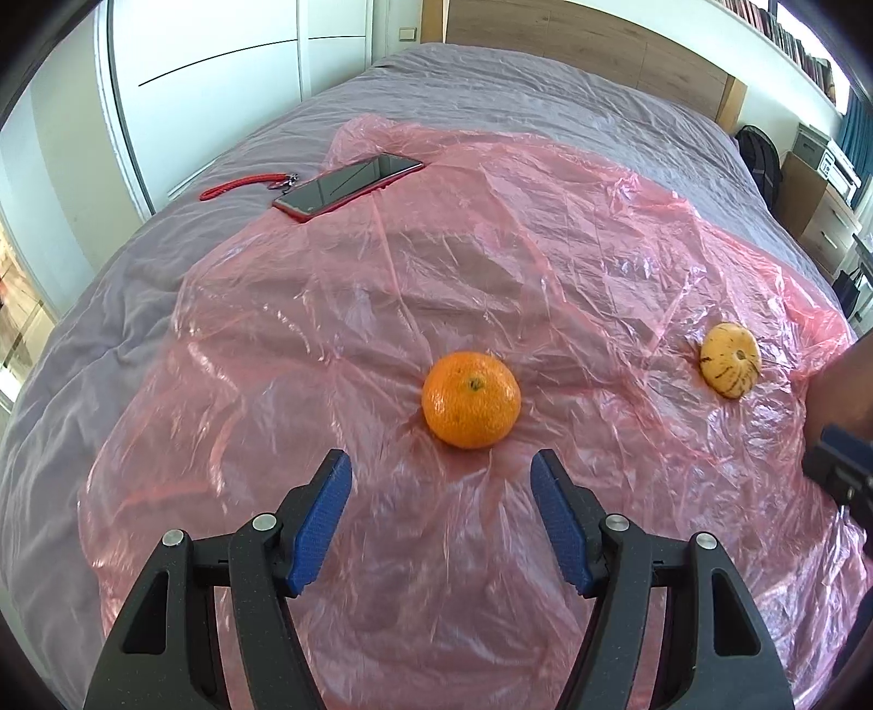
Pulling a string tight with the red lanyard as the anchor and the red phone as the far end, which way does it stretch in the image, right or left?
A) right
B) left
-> A
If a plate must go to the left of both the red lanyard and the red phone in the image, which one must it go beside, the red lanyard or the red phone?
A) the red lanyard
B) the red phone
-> A
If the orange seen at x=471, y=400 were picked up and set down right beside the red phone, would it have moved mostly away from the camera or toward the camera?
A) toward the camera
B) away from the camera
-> B
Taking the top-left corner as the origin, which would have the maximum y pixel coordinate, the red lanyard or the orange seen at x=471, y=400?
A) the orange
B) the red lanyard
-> A
